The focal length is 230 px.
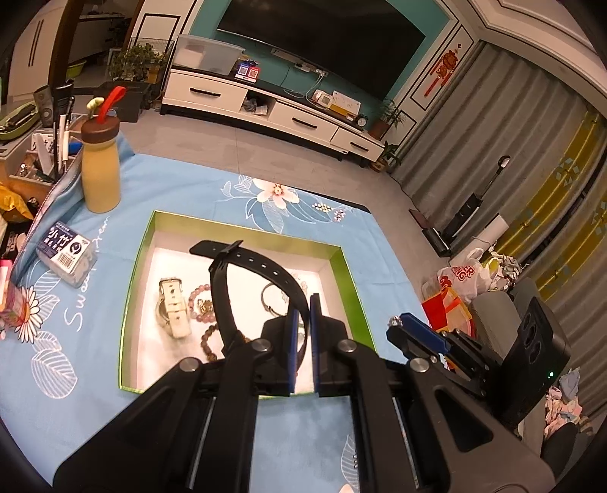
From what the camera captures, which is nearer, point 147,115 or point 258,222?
point 258,222

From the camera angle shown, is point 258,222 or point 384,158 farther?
point 384,158

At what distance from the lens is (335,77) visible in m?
1.73

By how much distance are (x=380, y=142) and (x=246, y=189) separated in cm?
216.7

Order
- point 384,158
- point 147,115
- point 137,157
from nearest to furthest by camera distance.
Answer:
1. point 137,157
2. point 147,115
3. point 384,158

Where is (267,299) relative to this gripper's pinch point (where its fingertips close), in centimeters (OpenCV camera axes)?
(-5.1, 4.9, 19.2)

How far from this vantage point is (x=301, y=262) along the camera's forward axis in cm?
37.1

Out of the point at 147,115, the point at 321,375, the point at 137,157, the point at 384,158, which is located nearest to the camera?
the point at 321,375

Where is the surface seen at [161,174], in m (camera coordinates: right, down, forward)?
(-0.271, -0.126, 0.372)

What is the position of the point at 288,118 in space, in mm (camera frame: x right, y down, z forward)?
(-118, -970, 1674)

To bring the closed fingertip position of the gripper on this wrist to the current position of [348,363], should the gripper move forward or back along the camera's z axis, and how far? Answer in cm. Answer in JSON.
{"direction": "back", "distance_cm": 5.7}

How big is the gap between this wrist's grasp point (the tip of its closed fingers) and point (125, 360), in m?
0.17

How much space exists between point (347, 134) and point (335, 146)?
163 millimetres

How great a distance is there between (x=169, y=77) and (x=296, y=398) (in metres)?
1.81

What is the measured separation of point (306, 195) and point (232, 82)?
133.9 centimetres

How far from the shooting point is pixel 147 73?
1083 mm

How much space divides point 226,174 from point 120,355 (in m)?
0.41

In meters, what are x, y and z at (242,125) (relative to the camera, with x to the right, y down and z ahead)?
(-0.486, -0.913, 1.653)

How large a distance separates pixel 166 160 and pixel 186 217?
0.24 m

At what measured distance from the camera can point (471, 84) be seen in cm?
165.2

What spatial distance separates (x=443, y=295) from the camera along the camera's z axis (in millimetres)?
789

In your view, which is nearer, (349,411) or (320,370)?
(320,370)

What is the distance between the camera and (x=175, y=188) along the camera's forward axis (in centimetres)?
37.4

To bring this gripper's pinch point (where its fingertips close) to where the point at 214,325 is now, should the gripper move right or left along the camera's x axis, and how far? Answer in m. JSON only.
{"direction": "left", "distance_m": 0.107}

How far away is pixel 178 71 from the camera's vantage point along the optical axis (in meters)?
1.09

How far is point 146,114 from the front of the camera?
1.24 meters

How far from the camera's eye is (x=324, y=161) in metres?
1.99
